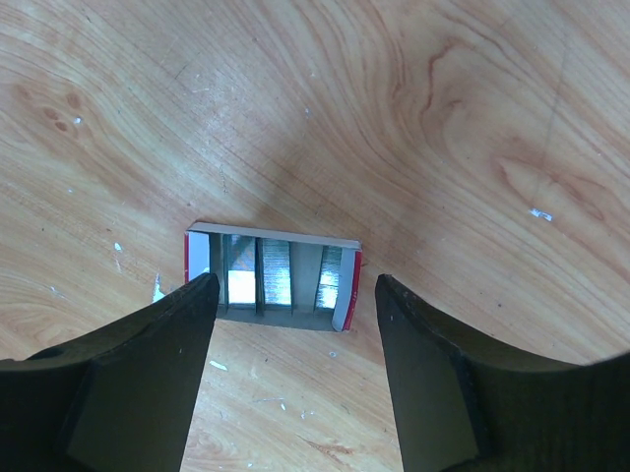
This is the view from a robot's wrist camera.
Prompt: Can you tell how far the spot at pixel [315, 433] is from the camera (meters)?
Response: About 0.191 m from the camera.

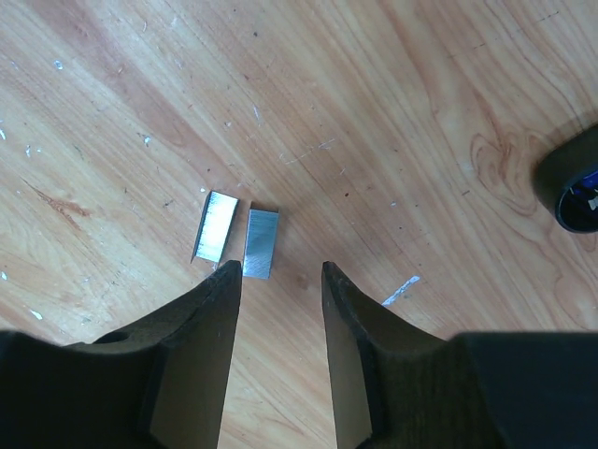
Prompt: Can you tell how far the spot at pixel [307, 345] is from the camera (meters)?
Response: About 0.195 m from the camera.

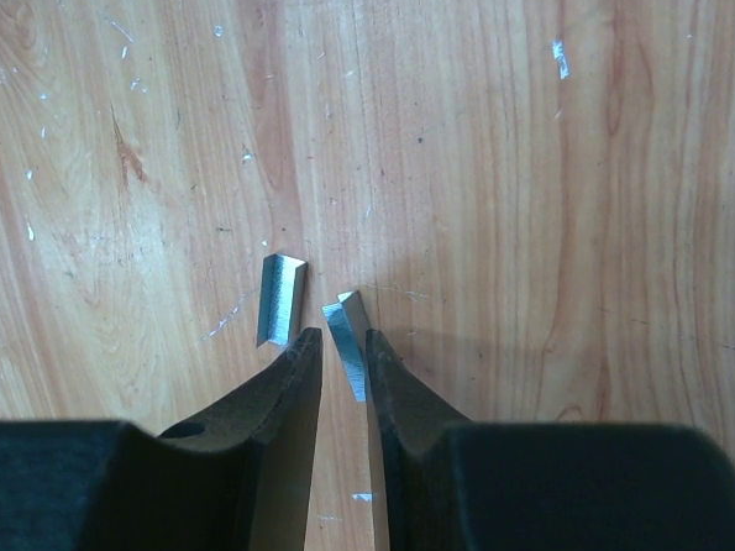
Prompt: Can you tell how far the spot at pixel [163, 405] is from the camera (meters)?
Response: About 0.210 m from the camera.

